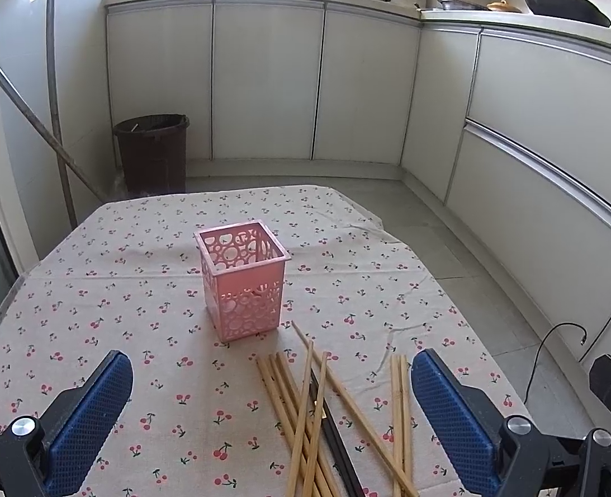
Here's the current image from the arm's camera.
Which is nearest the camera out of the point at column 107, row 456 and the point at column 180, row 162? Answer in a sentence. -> Of the point at column 180, row 162 and the point at column 107, row 456, the one nearer the lens is the point at column 107, row 456.
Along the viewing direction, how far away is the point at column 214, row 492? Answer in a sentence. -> Relative to the camera, the point at column 214, row 492 sits at a depth of 219mm.
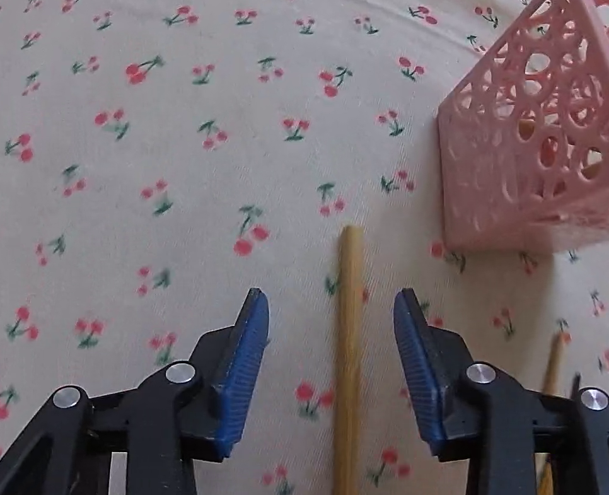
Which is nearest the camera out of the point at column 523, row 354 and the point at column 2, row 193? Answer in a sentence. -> Of the point at column 2, row 193 and the point at column 523, row 354, the one nearer the lens is the point at column 2, row 193.
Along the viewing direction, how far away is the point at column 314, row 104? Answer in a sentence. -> Relative to the camera, the point at column 314, row 104 sits at a depth of 159mm.
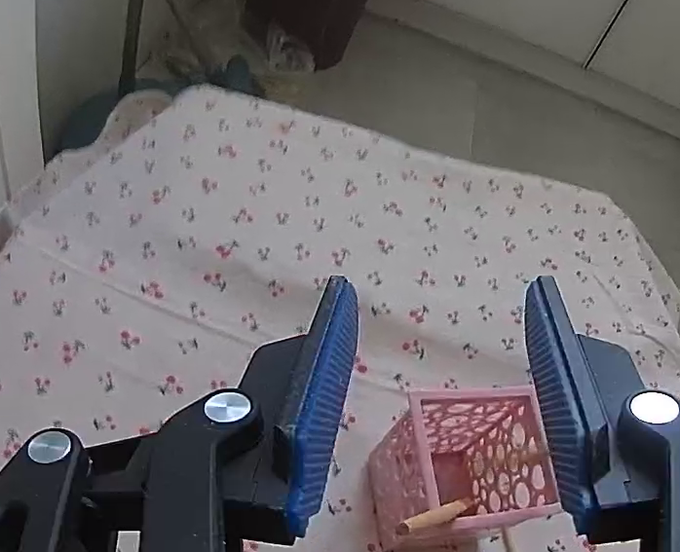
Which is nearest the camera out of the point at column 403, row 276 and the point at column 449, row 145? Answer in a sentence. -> Of the point at column 449, row 145 and the point at column 403, row 276, the one nearer the lens is the point at column 403, row 276.
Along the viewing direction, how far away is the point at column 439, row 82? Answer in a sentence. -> Relative to the camera, the point at column 439, row 82 sits at a depth of 1151mm.
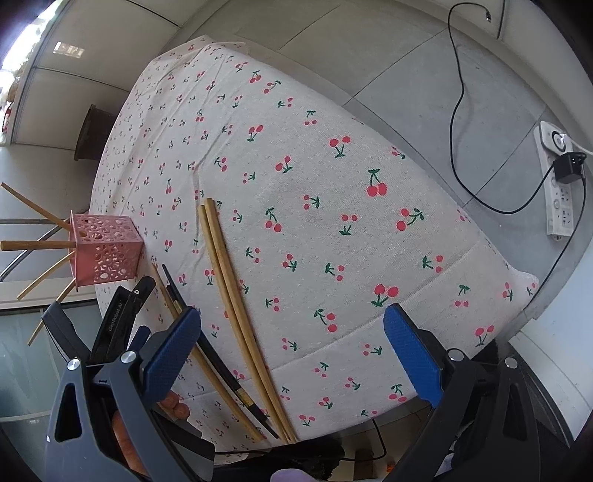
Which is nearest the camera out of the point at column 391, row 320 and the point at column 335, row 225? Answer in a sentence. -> Of the point at column 335, row 225 and the point at column 391, row 320, the one nearer the lens is the point at column 391, row 320.
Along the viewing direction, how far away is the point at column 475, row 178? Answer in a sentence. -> Relative to the camera, the point at column 475, row 178 sits at a depth of 290mm.
